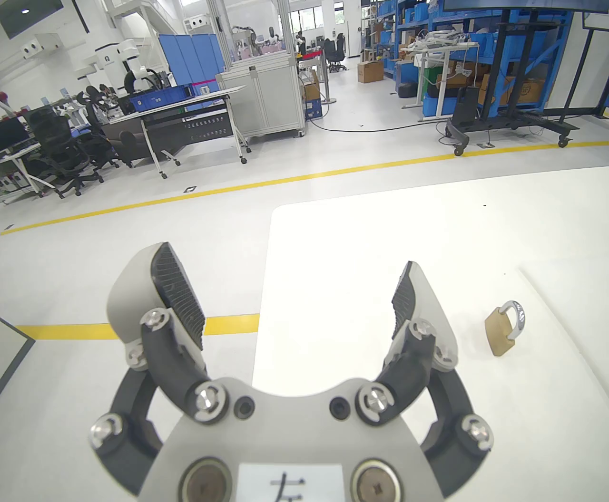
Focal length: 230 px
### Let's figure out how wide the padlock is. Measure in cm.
3.7

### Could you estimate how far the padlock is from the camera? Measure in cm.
23.2

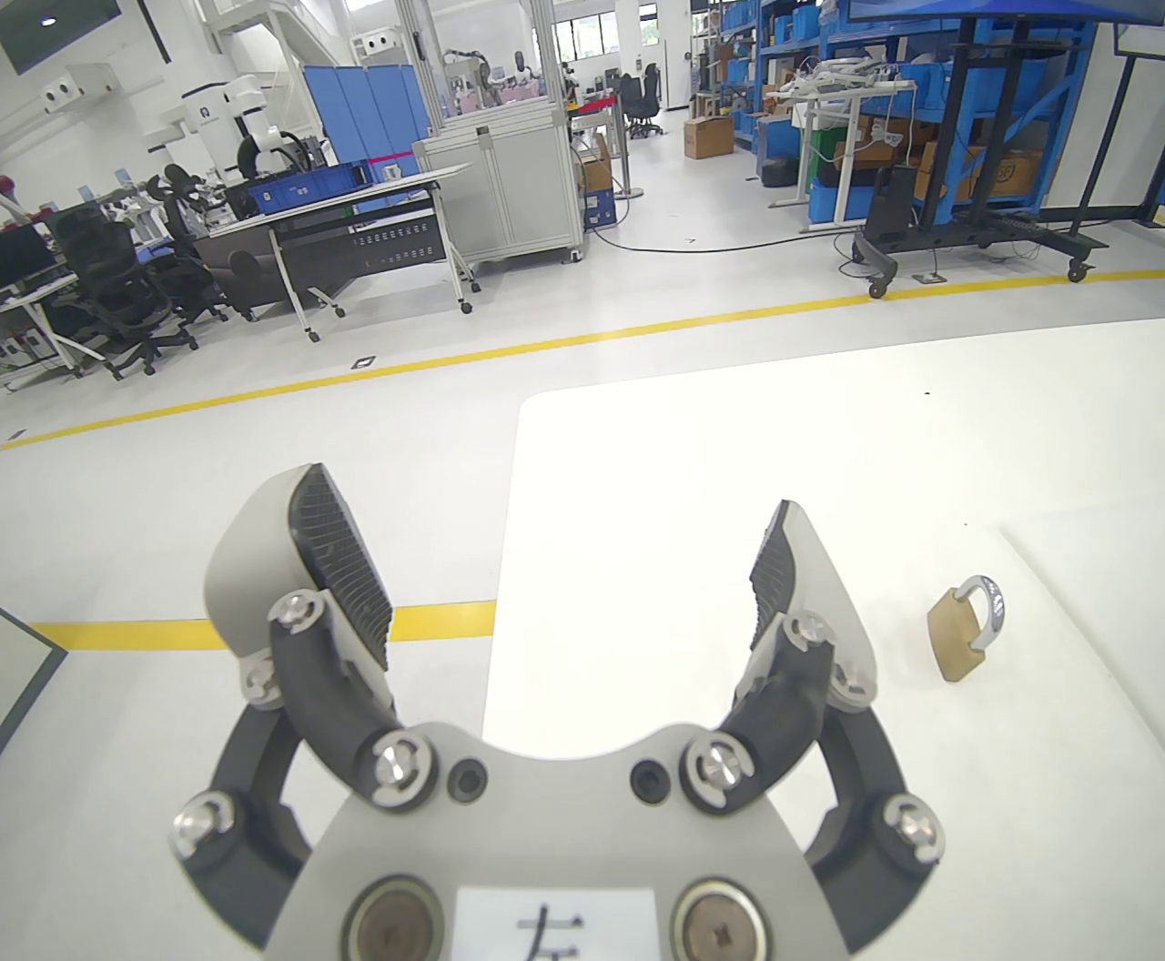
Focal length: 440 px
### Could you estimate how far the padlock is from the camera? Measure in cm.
23.1

